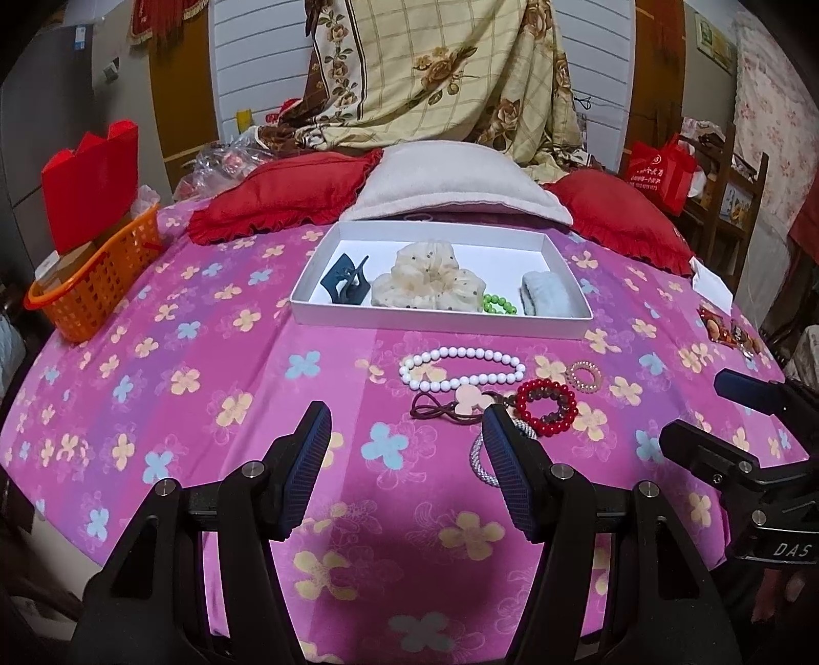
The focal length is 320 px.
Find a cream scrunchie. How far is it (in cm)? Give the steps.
Position in the image: (428, 284)
Endpoints: (386, 273), (481, 278)
Span in the image = √((481 - 386)² + (278 - 273)²) = 95 px
Real span ≈ 11.0 cm
Depth = focal length × real span / span in the image = 320 × 11.0 / 95 = 37.1 cm
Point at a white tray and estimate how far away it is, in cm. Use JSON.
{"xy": [440, 320], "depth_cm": 32.3}
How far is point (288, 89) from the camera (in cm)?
88.4
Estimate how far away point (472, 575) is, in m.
0.17
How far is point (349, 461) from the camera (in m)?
0.23
